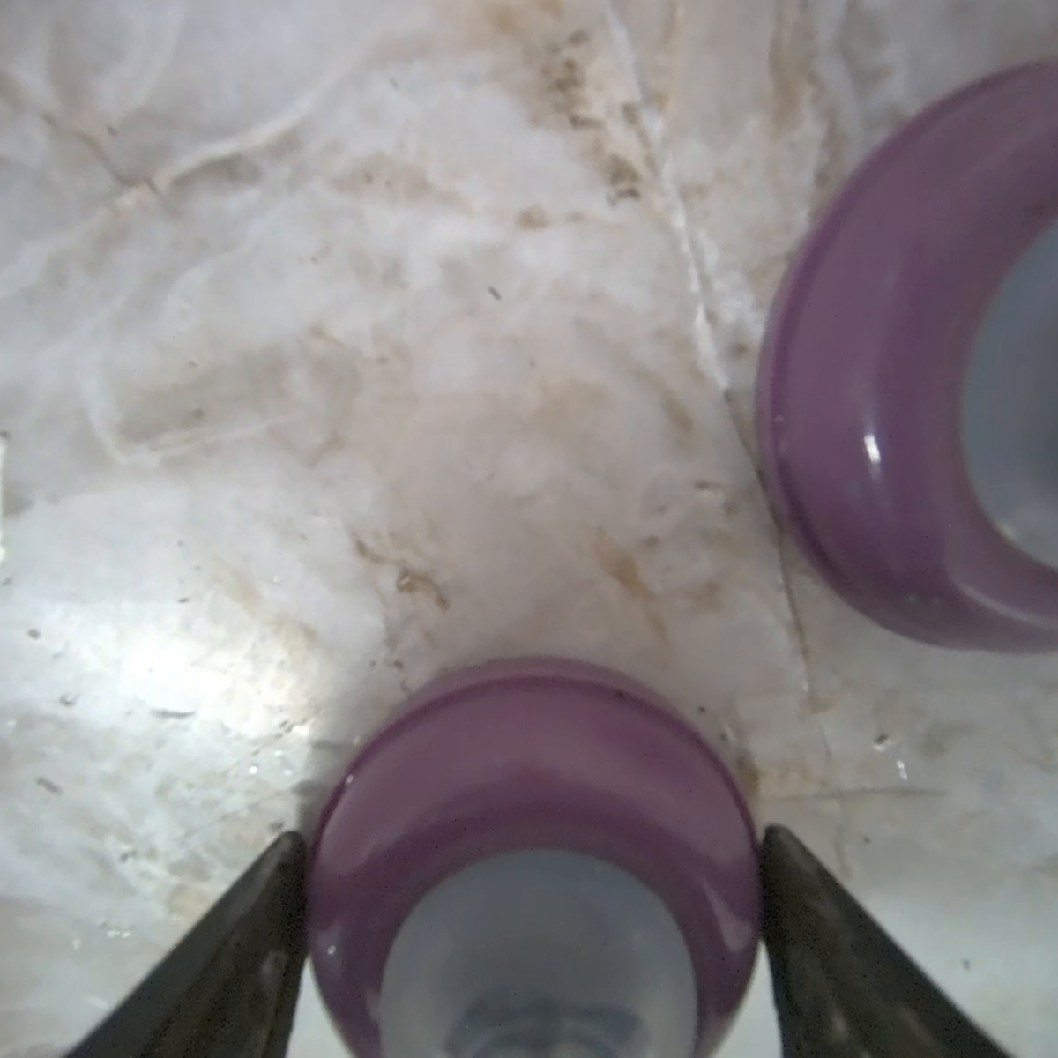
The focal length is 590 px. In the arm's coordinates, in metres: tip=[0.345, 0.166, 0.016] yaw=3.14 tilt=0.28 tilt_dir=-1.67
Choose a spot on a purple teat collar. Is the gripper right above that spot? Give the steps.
Purple teat collar: at (529, 733)
Where the gripper would land: (541, 863)
Offset right in the image ≈ -0.002 m
Offset up in the image ≈ 0.029 m
Image right, in the arm's axes = (cos(yaw), sin(yaw)) = (cos(3.14), sin(3.14)) = (-1.000, 0.002)
Image up, in the arm's axes = (-sin(yaw), cos(yaw)) = (-0.002, -1.000)
Move = offset right × image right + offset up × image up = -0.002 × (-1.000, 0.002) + 0.029 × (-0.002, -1.000) = (0.002, -0.029) m
Target = tip + move = (0.345, 0.166) + (0.002, -0.029) = (0.347, 0.137) m
Distance to move = √(0.002² + (-0.029)²) = 0.029 m
Lined up (within 0.02 m)? 0.029 ≥ 0.02, so no
